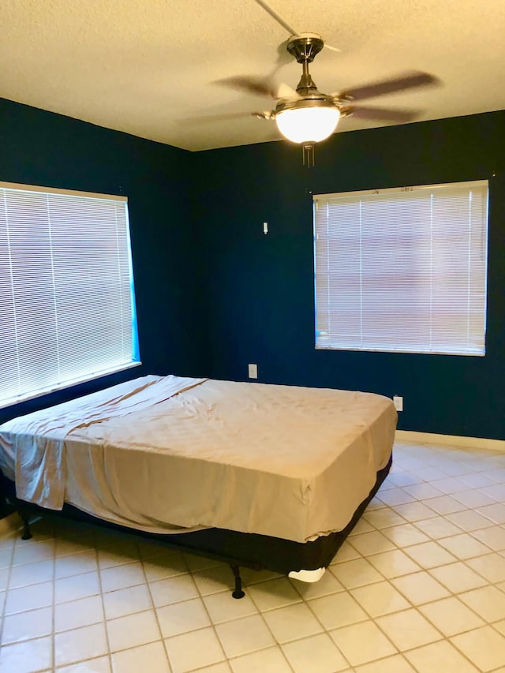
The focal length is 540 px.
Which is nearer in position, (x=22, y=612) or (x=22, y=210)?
(x=22, y=612)

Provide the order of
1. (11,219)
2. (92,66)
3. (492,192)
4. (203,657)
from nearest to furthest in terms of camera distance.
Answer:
1. (203,657)
2. (92,66)
3. (11,219)
4. (492,192)

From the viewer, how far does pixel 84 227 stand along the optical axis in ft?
11.8

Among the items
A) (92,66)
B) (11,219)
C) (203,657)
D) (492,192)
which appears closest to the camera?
(203,657)

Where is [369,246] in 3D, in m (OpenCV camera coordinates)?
(0.91, -0.70, 4.17)

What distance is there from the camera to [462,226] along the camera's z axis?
12.8 ft

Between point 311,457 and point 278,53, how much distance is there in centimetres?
183

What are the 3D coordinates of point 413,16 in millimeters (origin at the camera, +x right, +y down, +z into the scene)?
(647, -1280, 2150)

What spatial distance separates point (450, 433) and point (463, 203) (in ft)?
5.65

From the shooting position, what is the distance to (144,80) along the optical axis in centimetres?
279

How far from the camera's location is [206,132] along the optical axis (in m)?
3.97

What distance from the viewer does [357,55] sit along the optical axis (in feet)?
8.34

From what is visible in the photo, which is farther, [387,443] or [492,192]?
[492,192]

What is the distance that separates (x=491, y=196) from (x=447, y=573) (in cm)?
257

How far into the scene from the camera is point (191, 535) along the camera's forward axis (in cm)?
240

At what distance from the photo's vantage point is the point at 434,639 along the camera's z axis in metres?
2.09

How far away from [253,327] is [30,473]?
2345 mm

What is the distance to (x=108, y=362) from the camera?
3.87 meters

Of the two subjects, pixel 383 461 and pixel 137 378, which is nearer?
pixel 383 461

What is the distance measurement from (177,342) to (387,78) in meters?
2.61

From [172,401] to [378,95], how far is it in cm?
220

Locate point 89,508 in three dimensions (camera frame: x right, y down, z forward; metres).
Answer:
(-0.80, 0.84, 2.63)

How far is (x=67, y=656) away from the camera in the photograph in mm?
2059
